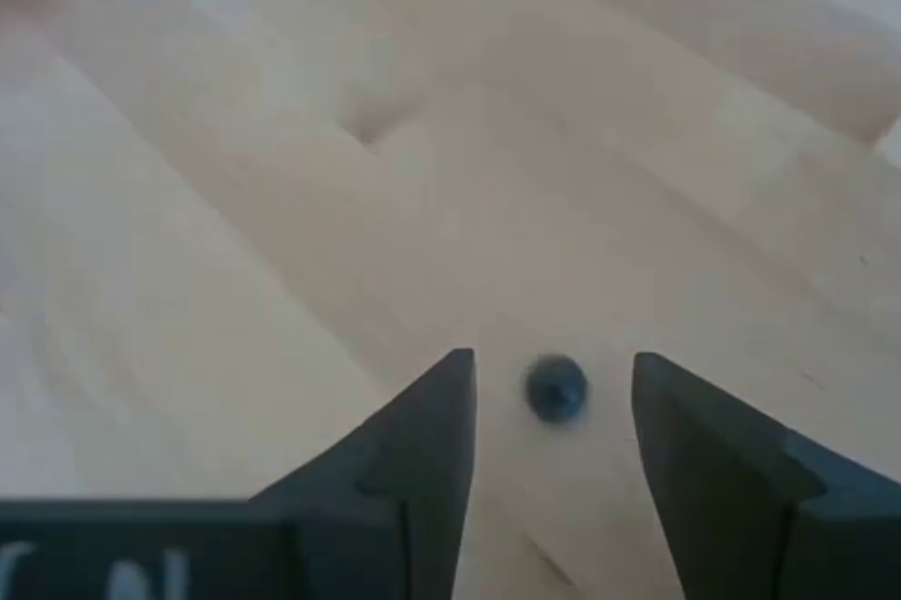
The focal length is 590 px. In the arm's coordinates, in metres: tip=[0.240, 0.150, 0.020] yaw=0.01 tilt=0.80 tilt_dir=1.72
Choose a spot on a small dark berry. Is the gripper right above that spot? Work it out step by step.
Small dark berry: pixel (558, 389)
Spot straight below the gripper: (576, 420)
Error right in the image ≈ -0.005 m
Error up in the image ≈ 0.007 m
Image right, in the arm's axes = (cos(yaw), sin(yaw)) = (cos(0.01), sin(0.01)) = (1.000, 0.010)
Image up, in the arm's axes = (-sin(yaw), cos(yaw)) = (-0.010, 1.000)
Move = error right · image right + error up · image up = -0.005 · (1.000, 0.010) + 0.007 · (-0.010, 1.000) = (-0.005, 0.007) m
Goal = tip + move = (0.240, 0.150) + (-0.005, 0.007) = (0.235, 0.157) m
Length of the move = √((-0.005)² + 0.007²) = 0.009 m
Lined up (within 0.02 m)? 0.009 < 0.02, so yes
